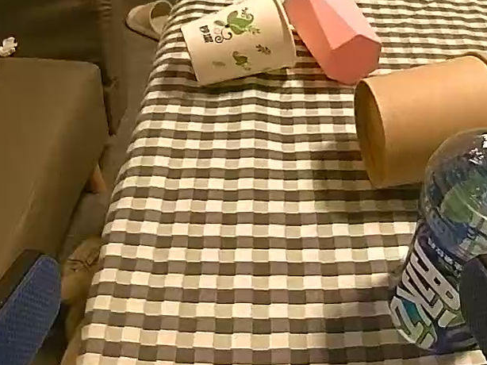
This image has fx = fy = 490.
If you crop this photo a little at a time from the bottom edge, which of the white paper cup at [247, 37] or the brown paper cup at [406, 113] gets cut off first?
A: the brown paper cup
B: the white paper cup
A: the brown paper cup
Discarding the one that sits higher in the picture, which of the white paper cup at [247, 37] or the brown paper cup at [406, 113] is kept?
A: the white paper cup
B: the brown paper cup
B: the brown paper cup
Tap the white paper cup at [247, 37] on its right side, camera view. Does the white paper cup at [247, 37] end up farther or closer, relative to the brown paper cup at [406, 113]?
A: farther
B: closer
A: farther
If the arm picks up objects in order from the left of the image to the right, which does it grab first, the brown paper cup at [406, 113] or the white paper cup at [247, 37]?
A: the white paper cup
B: the brown paper cup
A: the white paper cup
